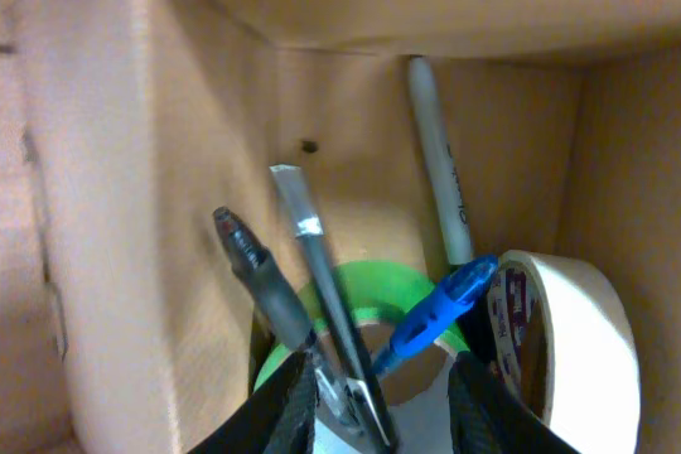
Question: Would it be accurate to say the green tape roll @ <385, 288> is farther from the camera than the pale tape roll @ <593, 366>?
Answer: yes

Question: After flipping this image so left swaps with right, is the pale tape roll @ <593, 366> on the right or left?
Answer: left

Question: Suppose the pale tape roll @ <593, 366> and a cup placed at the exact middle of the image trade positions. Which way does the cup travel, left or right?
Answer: right

